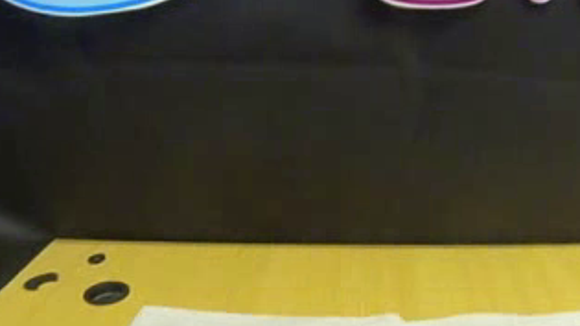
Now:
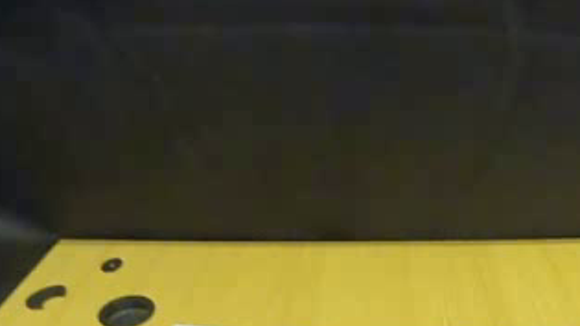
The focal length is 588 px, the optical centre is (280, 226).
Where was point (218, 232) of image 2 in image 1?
[184, 234]
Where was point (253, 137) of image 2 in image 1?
[210, 153]
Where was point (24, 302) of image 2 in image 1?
[22, 286]
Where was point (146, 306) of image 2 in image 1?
[122, 289]
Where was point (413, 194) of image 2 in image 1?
[342, 203]
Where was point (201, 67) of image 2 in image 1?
[169, 97]
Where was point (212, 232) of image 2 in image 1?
[180, 234]
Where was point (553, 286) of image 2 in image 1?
[461, 281]
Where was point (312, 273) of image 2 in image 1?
[259, 268]
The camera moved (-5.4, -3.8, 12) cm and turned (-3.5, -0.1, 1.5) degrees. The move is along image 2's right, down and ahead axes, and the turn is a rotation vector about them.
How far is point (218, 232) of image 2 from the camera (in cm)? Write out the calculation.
In image 1: (184, 234)
Lens distortion: small
Corrected for the turn = (184, 234) rotated by (3.5, 0.1, -1.5) degrees = (185, 201)
Disparity in x = 185 - 218 = -33 px
Pixels from centre = 185 - 280 = -95 px
Depth = (focal length * move right - pixels from centre * move ahead) / disparity = (588 * (-5.4) - (-95) * 12) / (-33) = (-3175.2 - (-1140)) / (-33) = -2035.2 / (-33) = 61.7 cm
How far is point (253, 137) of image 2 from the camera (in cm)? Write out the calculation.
In image 1: (210, 153)
Lens distortion: too large to triangulate
Estimated depth ~ 50.8 cm
